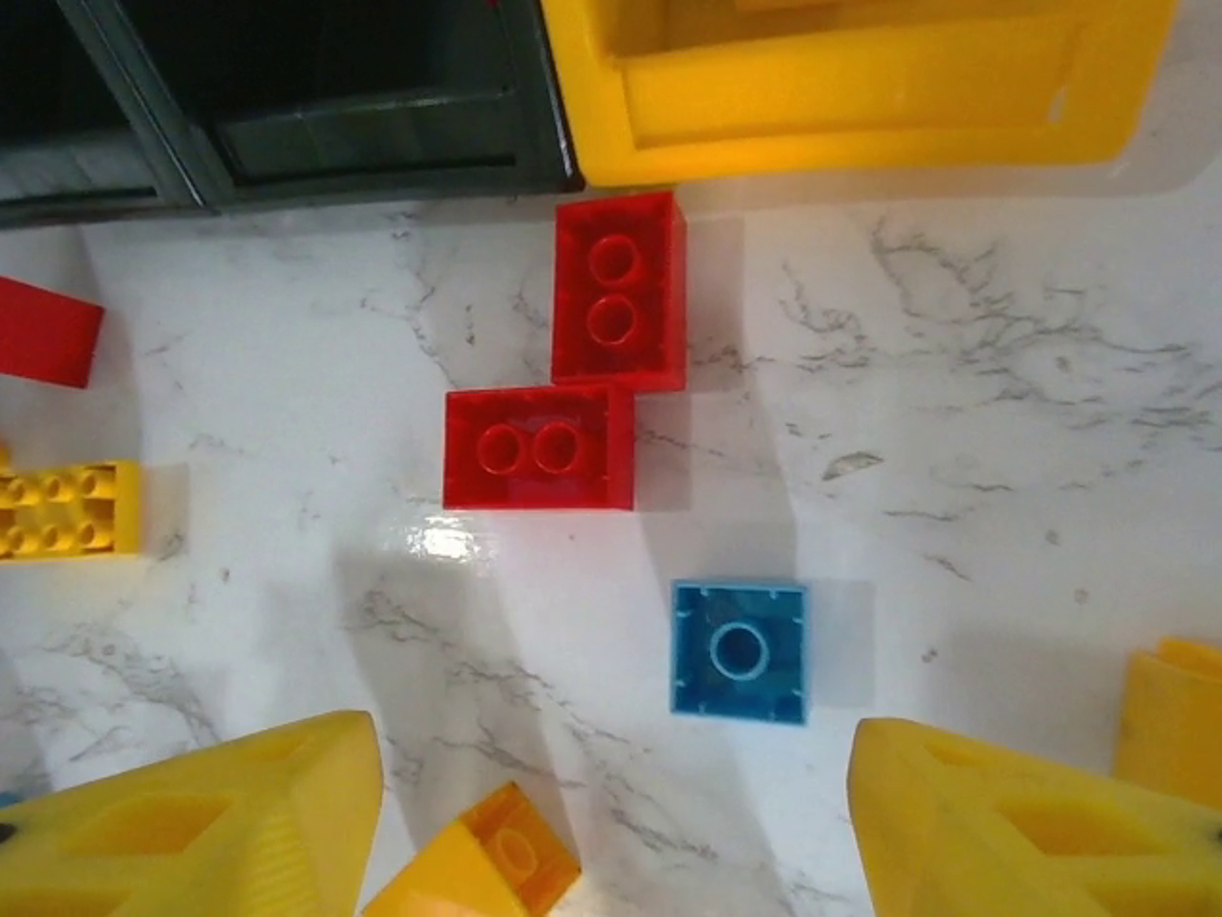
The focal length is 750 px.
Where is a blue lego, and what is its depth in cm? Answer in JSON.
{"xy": [737, 650], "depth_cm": 17.7}
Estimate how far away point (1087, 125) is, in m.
0.153
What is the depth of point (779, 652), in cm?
17.1
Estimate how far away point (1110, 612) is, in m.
0.170
